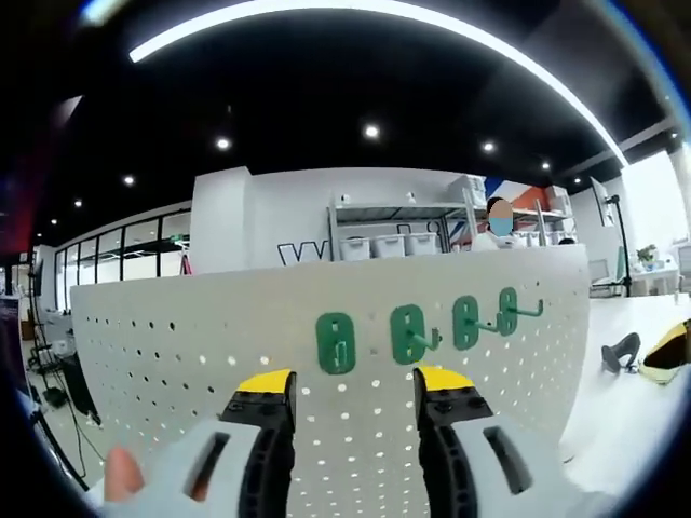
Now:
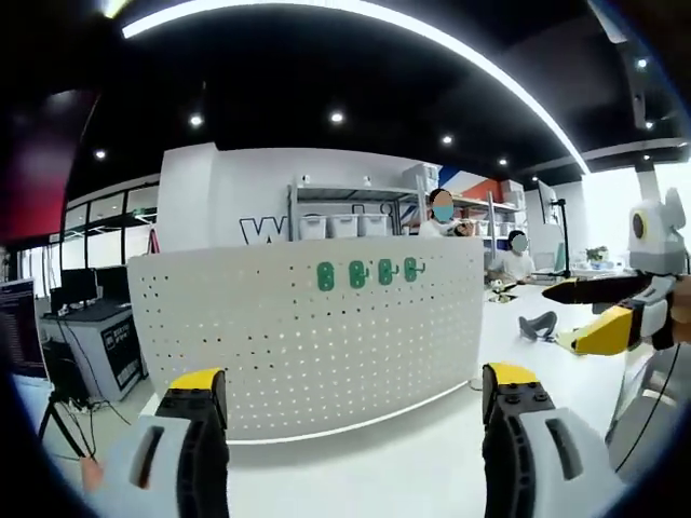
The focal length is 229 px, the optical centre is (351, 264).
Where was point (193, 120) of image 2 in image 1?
[220, 143]
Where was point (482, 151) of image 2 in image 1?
[523, 156]
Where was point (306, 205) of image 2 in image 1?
[347, 228]
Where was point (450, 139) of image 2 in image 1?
[491, 146]
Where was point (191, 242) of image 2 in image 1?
[226, 268]
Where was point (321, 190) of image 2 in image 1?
[362, 210]
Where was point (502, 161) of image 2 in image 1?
[545, 165]
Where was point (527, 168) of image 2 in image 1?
[569, 170]
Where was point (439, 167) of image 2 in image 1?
[483, 178]
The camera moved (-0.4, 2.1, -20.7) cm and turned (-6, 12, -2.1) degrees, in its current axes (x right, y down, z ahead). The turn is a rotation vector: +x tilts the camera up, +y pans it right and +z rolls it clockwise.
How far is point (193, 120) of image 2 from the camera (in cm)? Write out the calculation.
Match in image 1: (220, 143)
Lens distortion: too large to triangulate
Depth by eye ≈ 159.6 cm
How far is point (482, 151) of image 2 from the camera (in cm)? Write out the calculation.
Match in image 1: (523, 156)
Lens distortion: too large to triangulate
Depth by eye ≈ 318.7 cm
